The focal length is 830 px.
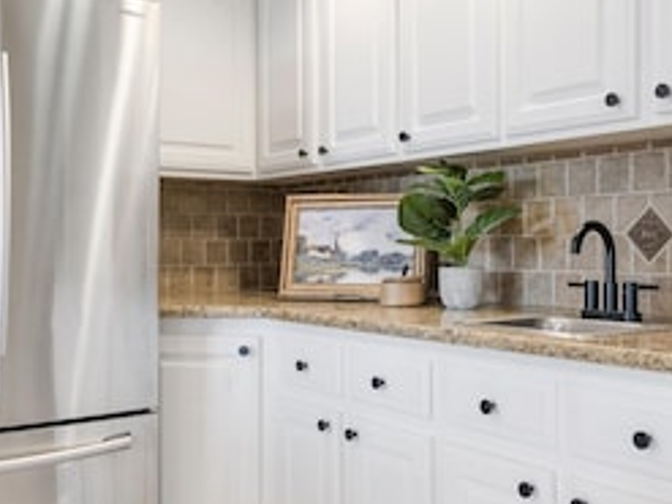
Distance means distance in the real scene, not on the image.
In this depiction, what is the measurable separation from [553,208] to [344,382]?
791 millimetres

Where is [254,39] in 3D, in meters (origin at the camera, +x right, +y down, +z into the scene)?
(-0.31, -0.79, 3.09)

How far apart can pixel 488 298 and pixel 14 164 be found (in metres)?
1.40

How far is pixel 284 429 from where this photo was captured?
2372 mm

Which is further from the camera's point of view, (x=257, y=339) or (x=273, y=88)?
(x=273, y=88)

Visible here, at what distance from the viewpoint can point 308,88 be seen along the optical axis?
280 centimetres

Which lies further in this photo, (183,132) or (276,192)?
(276,192)

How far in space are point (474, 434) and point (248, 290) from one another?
173 centimetres

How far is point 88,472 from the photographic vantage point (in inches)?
85.5

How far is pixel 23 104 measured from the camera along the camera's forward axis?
2046 millimetres

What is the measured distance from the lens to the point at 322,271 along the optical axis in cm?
281

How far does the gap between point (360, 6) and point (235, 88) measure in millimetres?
690

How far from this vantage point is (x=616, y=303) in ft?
6.81

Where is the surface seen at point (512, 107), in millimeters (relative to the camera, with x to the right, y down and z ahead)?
(437, -358, 2046)

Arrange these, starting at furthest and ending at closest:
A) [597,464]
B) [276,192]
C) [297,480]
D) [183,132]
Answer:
[276,192]
[183,132]
[297,480]
[597,464]

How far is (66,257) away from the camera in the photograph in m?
2.12

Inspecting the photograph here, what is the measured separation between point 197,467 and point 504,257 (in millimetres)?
1118

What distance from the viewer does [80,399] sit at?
215 centimetres

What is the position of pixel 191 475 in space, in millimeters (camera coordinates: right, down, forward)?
(-433, 667, 2507)

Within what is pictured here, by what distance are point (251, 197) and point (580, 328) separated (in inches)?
66.5

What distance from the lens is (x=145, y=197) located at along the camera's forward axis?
2.26 metres

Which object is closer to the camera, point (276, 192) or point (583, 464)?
point (583, 464)

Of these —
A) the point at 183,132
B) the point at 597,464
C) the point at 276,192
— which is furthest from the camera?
the point at 276,192
